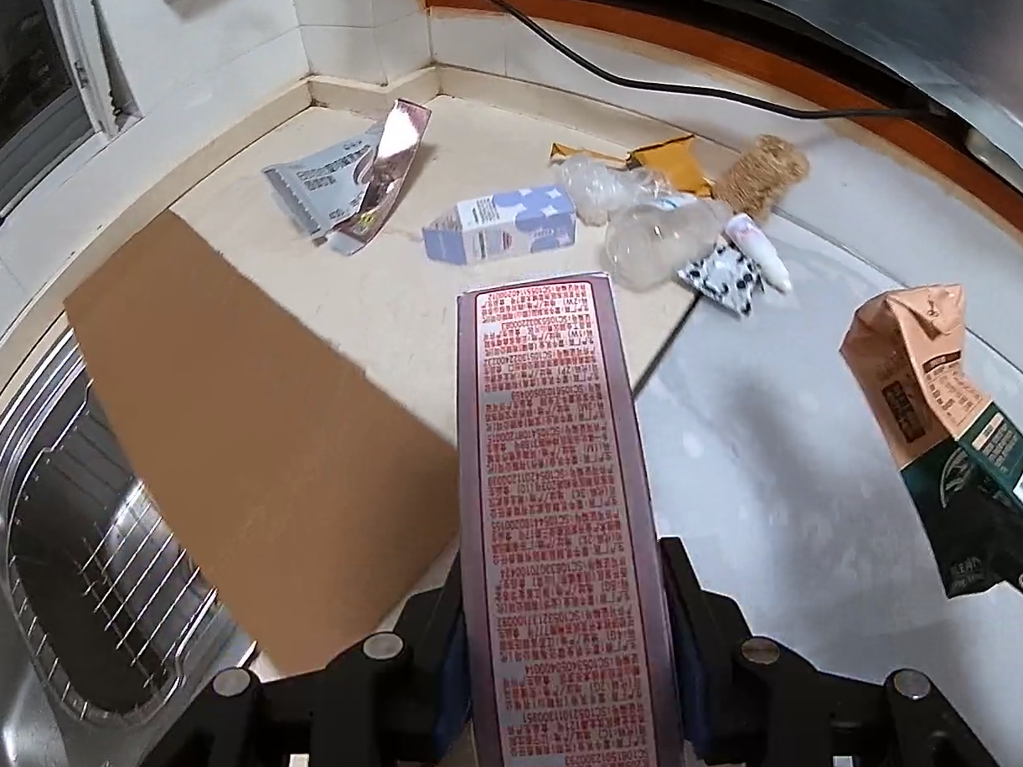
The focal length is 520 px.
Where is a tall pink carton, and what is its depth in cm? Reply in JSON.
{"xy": [559, 526], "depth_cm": 9.2}
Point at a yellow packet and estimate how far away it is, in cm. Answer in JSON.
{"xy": [668, 166], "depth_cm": 37.7}
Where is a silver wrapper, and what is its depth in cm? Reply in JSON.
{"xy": [349, 182], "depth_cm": 38.6}
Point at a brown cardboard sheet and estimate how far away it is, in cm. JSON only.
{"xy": [249, 425], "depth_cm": 27.8}
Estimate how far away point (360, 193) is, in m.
0.38
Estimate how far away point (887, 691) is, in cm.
6.1
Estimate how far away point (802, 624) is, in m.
0.24
